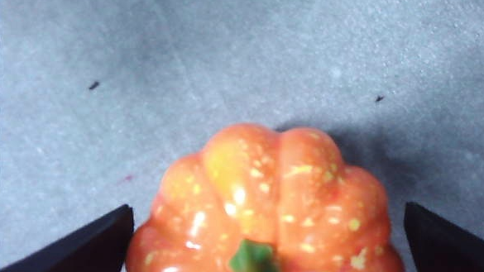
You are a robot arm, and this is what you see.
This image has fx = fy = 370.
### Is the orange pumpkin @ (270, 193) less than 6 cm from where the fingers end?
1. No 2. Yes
2

